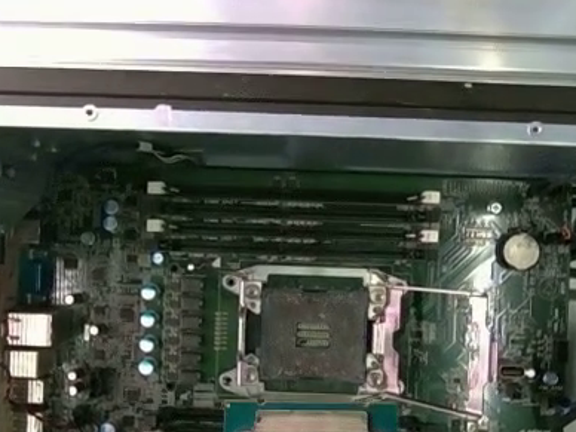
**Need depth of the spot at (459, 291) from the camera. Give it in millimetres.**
337 millimetres

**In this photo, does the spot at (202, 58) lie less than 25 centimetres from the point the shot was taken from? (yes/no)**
no

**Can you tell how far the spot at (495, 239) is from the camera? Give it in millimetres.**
340 millimetres

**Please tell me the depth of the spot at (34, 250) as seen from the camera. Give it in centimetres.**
32.8 centimetres

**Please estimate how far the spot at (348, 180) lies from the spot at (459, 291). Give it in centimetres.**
9.0 centimetres

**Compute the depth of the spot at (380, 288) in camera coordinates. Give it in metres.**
0.332 metres

